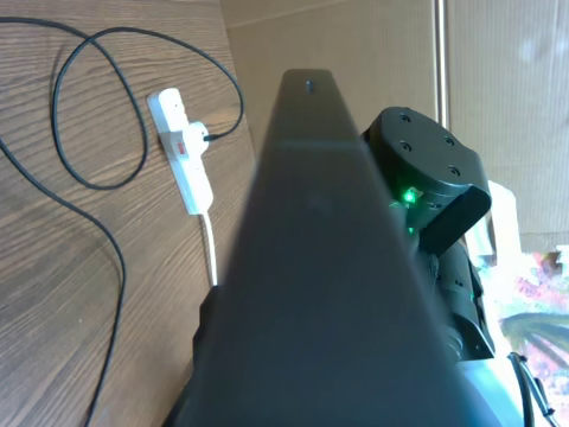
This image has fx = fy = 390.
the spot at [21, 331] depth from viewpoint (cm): 36.1
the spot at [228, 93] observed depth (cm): 84.5
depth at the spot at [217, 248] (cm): 74.3
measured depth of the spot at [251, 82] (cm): 89.8
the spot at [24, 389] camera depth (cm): 35.9
